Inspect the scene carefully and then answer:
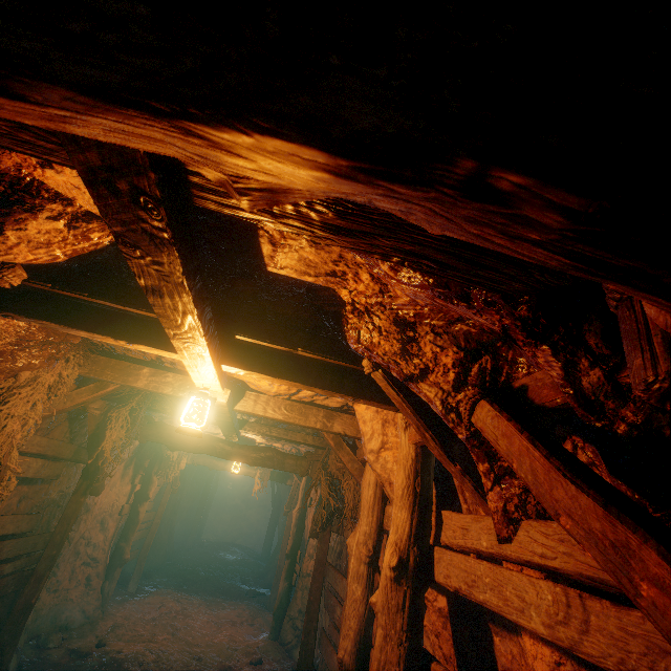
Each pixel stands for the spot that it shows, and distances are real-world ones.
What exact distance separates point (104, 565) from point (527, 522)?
9901 millimetres

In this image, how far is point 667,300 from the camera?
66 centimetres

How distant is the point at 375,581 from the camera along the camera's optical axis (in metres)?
3.56

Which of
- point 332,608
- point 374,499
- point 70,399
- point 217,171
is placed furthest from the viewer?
point 332,608

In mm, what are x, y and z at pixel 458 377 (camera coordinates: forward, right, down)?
(2160, 793, 273)

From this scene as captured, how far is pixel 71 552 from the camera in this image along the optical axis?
7.07 meters

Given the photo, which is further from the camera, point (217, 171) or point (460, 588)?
point (460, 588)

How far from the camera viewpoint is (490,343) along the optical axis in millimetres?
2062

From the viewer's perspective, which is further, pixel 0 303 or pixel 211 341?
pixel 0 303

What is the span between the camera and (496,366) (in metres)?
2.04

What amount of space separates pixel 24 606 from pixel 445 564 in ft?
20.3

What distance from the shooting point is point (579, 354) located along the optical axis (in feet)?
4.60

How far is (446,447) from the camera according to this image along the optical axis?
2447 millimetres

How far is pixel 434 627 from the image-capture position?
3051 millimetres

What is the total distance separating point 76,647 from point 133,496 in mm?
3232

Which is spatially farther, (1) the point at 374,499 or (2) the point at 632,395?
(1) the point at 374,499

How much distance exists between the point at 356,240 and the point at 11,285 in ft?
9.20

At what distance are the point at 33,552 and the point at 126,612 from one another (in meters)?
4.83

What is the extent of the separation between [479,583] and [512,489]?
0.72m

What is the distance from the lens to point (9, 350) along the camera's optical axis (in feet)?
11.4

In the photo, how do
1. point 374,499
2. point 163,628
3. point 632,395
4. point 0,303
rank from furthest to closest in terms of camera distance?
point 163,628 → point 374,499 → point 0,303 → point 632,395

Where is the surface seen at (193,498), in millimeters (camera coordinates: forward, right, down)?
(18531, -7847, 9005)

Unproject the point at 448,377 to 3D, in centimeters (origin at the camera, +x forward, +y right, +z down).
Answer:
(221, 74, 28)
